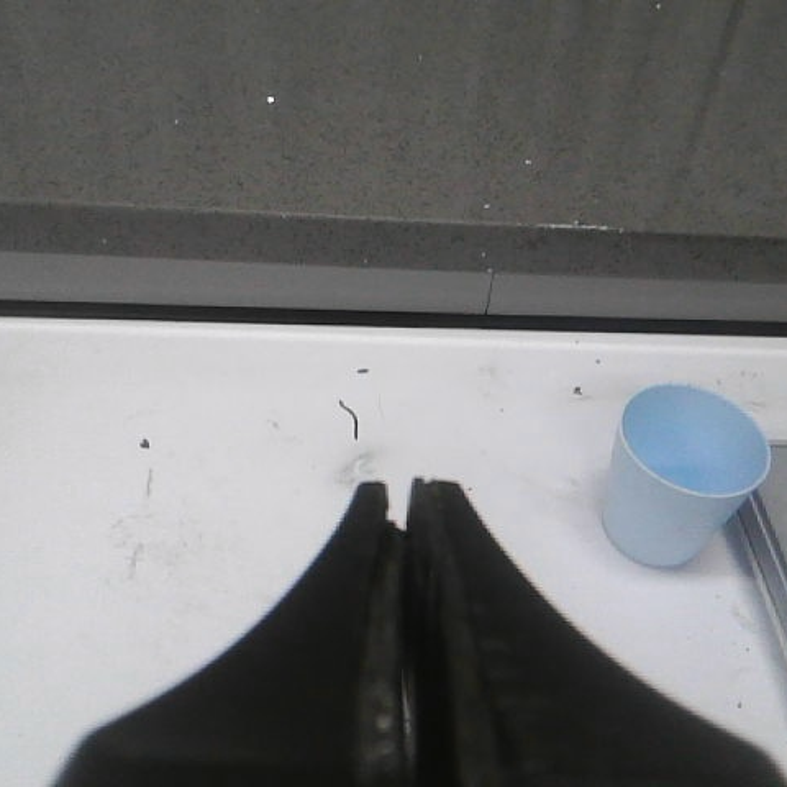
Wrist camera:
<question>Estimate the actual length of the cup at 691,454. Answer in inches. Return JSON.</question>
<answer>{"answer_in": 4}</answer>
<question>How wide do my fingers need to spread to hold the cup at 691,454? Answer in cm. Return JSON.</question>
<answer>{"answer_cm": 7}</answer>
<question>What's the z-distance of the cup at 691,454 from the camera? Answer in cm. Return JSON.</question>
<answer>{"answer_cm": 46}</answer>
